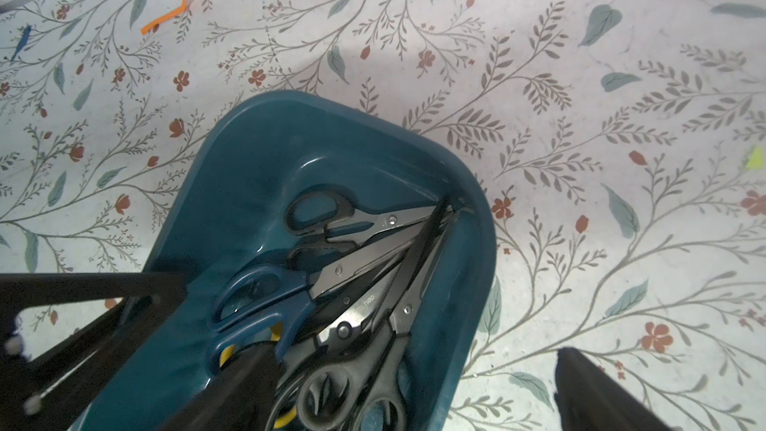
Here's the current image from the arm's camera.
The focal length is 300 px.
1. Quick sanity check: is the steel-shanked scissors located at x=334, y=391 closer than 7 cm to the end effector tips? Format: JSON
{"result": false}
